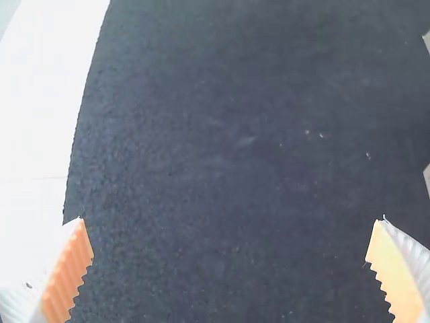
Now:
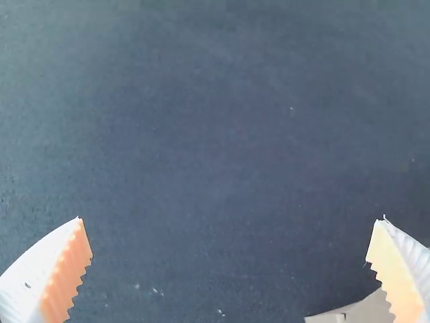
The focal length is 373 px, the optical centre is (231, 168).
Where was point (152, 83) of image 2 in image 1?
[317, 15]
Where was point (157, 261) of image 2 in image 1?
[330, 118]
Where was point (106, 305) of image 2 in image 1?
[289, 145]
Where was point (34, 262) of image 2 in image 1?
on the gripper
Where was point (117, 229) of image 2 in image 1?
[299, 95]
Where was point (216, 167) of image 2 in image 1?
[366, 68]
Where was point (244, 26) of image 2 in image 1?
out of view
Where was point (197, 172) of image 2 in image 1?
[354, 69]
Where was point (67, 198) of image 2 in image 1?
[258, 74]
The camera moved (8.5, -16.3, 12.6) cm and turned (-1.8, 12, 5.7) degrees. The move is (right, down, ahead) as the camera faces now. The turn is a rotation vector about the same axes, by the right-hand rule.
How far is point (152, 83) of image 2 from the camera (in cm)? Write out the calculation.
In image 1: (317, 15)
Lens distortion: too large to triangulate
Depth: about 38.9 cm
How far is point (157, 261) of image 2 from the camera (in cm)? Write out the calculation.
In image 1: (330, 118)
Lens distortion: too large to triangulate
Depth: about 31.5 cm
